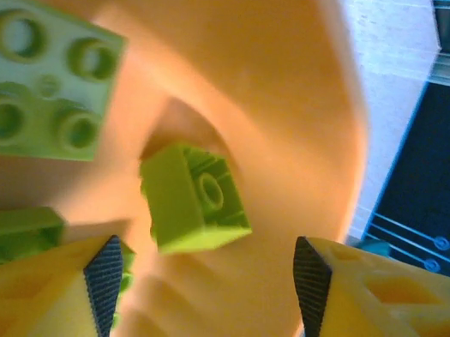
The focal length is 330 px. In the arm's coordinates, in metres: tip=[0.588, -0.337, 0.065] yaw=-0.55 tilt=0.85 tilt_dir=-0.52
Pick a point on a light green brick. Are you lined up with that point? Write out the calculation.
Light green brick: pixel (195, 198)
Going straight down, the gripper lands at: (121, 194)
Error right in the picture ≈ 0.011 m
Error up in the picture ≈ 0.005 m
Picture right, in the arm's axes = (cos(yaw), sin(yaw)) = (cos(-0.55), sin(-0.55)) = (0.853, -0.523)
Picture up, in the arm's axes = (-sin(yaw), cos(yaw)) = (0.523, 0.853)
Move = error right * picture right + error up * picture up = 0.011 * (0.853, -0.523) + 0.005 * (0.523, 0.853) = (0.012, -0.001) m
Goal = tip + move = (0.588, -0.337) + (0.012, -0.001) = (0.600, -0.338) m
Length of the move = sqrt(0.012^2 + (-0.001)^2) = 0.012 m
Lined up (within 0.02 m)? 0.012 < 0.02, so yes
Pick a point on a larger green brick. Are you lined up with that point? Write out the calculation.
Larger green brick: pixel (32, 84)
Going straight down, the gripper lands at: (121, 194)
Error right in the picture ≈ -0.026 m
Error up in the picture ≈ 0.050 m
Picture right, in the arm's axes = (cos(yaw), sin(yaw)) = (cos(-0.55), sin(-0.55)) = (0.853, -0.523)
Picture up, in the arm's axes = (-sin(yaw), cos(yaw)) = (0.523, 0.853)
Move = error right * picture right + error up * picture up = -0.026 * (0.853, -0.523) + 0.050 * (0.523, 0.853) = (0.004, 0.056) m
Goal = tip + move = (0.588, -0.337) + (0.004, 0.056) = (0.592, -0.281) m
Length of the move = sqrt(0.004^2 + 0.056^2) = 0.056 m
Lined up (within 0.02 m)? 0.056 >= 0.02, so no
